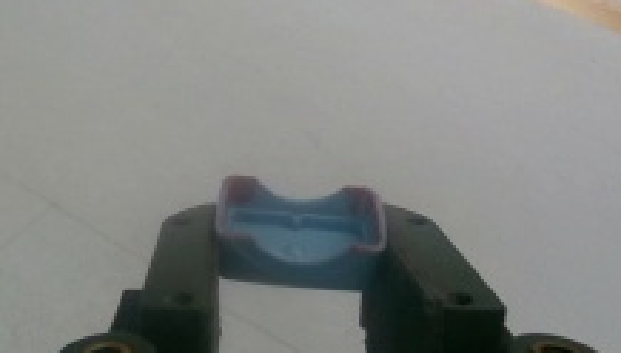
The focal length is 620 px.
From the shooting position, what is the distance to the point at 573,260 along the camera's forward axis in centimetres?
22.3

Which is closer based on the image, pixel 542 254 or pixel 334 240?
pixel 334 240

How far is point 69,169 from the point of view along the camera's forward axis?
0.608 ft

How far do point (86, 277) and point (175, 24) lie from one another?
136 millimetres

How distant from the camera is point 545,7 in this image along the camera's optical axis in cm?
38.4

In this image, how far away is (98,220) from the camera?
0.572ft

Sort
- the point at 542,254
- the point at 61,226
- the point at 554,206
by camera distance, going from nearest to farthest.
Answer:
the point at 61,226, the point at 542,254, the point at 554,206

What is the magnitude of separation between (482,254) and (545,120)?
10.2 centimetres

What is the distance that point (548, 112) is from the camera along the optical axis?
0.962 feet

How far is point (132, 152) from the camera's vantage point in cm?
19.9

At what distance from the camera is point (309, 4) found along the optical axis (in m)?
0.31

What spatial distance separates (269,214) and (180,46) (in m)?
0.18

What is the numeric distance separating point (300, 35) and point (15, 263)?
169 millimetres

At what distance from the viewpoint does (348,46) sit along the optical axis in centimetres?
28.6

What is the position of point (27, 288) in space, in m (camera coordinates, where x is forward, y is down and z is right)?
(0.151, 0.029, -0.073)

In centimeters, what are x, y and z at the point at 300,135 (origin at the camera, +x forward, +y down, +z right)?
(23.0, -1.5, -0.4)

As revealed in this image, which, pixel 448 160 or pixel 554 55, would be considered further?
pixel 554 55

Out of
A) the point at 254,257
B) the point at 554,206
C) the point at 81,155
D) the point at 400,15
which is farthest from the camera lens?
the point at 400,15

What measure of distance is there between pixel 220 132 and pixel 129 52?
0.05m

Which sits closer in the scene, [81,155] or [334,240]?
[334,240]

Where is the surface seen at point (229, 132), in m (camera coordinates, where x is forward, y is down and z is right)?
(0.220, -0.016, -0.029)

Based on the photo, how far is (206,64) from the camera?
0.25 m

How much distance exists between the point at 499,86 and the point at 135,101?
169 millimetres
